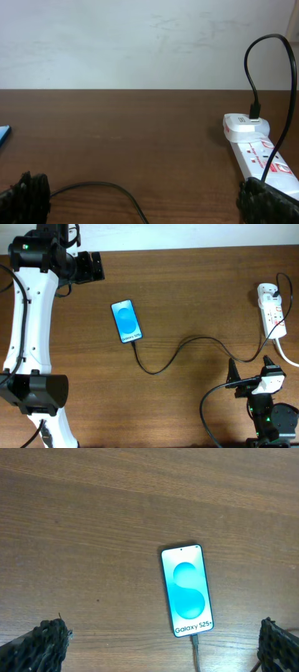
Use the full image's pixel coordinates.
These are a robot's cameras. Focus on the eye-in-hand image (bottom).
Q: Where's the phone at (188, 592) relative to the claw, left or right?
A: right
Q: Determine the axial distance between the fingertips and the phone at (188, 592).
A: 22.8 cm
